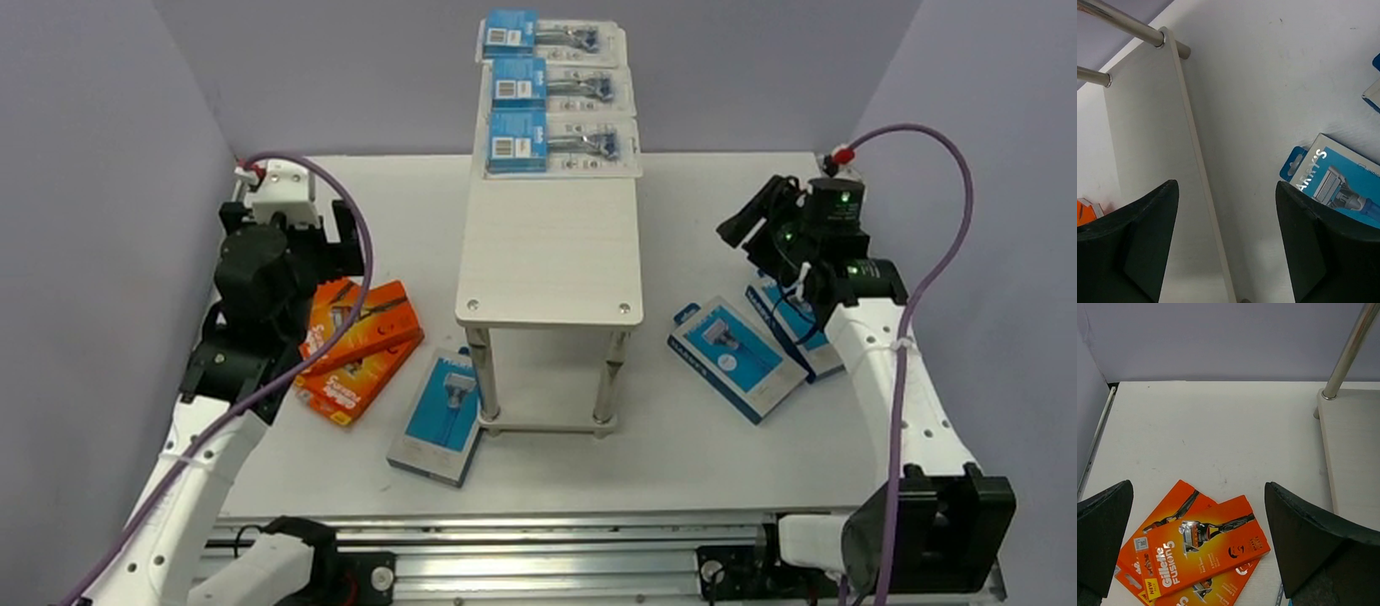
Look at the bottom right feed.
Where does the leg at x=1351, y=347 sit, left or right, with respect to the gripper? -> From what I can see, right.
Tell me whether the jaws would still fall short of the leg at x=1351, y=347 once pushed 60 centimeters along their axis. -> no
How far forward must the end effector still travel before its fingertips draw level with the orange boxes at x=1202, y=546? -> About 56 millimeters along the axis.
